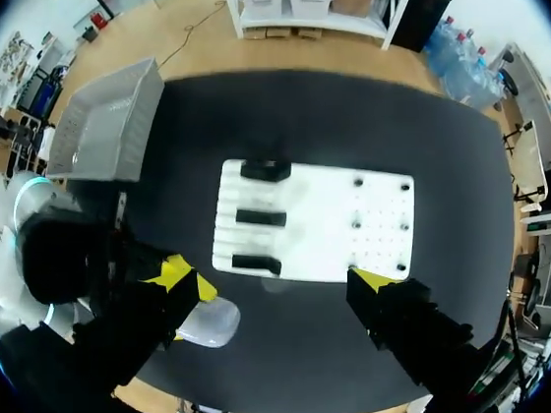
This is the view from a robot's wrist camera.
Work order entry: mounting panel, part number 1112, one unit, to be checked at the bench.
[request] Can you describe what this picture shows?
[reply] A wide-angle view of a dark table holding a white panel with black pieces on it and a grey bin, with black grippers with yellow parts reaching in from below and a cluttered room around it.
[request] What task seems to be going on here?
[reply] A robot with two grippers seems to be handling or arranging parts at a workstation.
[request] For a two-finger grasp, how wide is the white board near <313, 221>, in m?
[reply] 0.164 m
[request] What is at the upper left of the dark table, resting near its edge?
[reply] A grey plastic bin
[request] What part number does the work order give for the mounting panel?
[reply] The part number given for the mounting panel is 1112.
